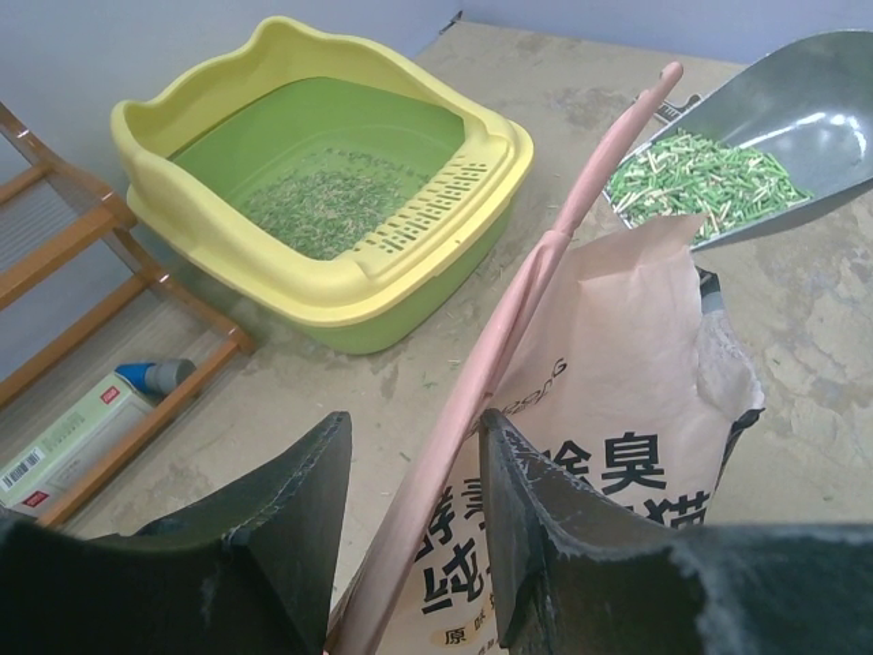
approach-axis distance from the jaw tips to the pink bag located at column 595, row 341: 3 cm.
camera range to the box located at column 56, row 460: 39 cm.
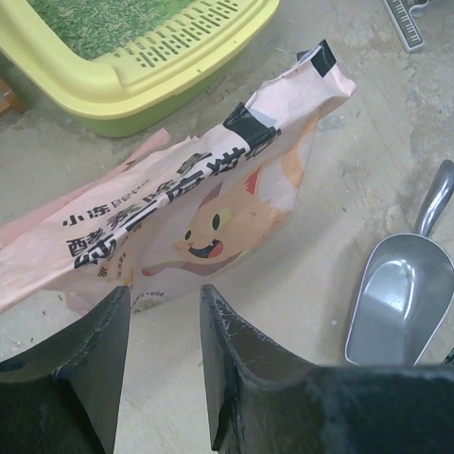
approach-axis distance from the jaw tips to the litter box located at column 119, row 92: 23 cm.
camera range to the pink cat-print bag located at column 176, row 215: 24 cm.
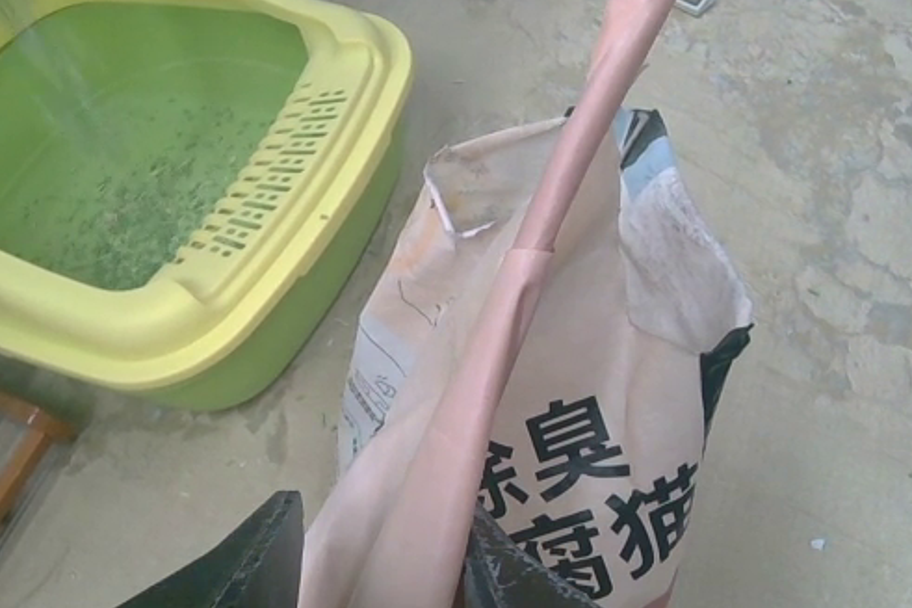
approach-axis distance from the jaw tips to the bag located at column 638, row 331: 5 cm.
